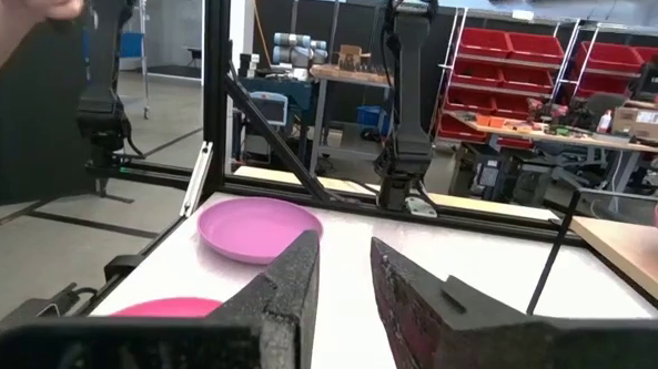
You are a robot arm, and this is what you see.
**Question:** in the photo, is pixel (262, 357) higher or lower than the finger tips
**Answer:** In the photo, pixel (262, 357) appears lower than the finger tips.

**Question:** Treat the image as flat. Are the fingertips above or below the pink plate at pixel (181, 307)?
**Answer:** The fingertips appear above the pink plate at pixel (181, 307) in the image.

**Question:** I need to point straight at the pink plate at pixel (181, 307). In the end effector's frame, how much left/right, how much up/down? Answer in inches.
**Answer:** The alignment correction needed for the pink plate at pixel (181, 307) in the tool frame is 5.5 in left and 8.0 in down.

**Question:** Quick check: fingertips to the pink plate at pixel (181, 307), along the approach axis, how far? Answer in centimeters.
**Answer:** Only counting the approach direction, the pink plate at pixel (181, 307) is forward of the fingertip plane by 21.2 cm.

